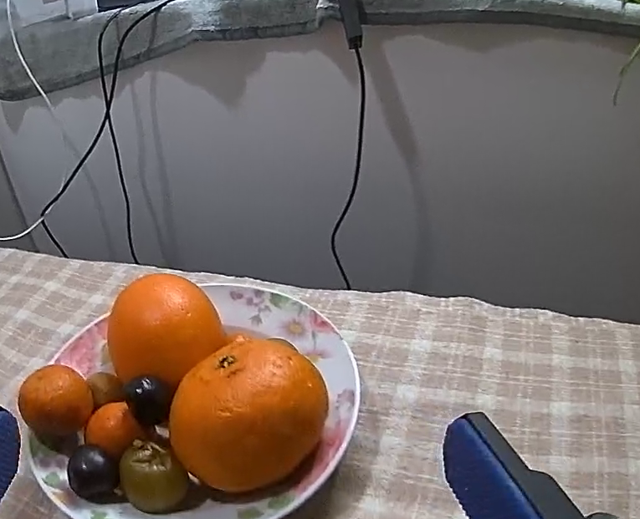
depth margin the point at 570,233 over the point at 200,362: 20.3 cm.
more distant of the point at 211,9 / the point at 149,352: The point at 211,9.
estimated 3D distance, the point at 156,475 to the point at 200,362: 6.6 cm.
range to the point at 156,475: 20.7 cm.
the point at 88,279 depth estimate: 39.9 cm.
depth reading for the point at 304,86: 45.2 cm.
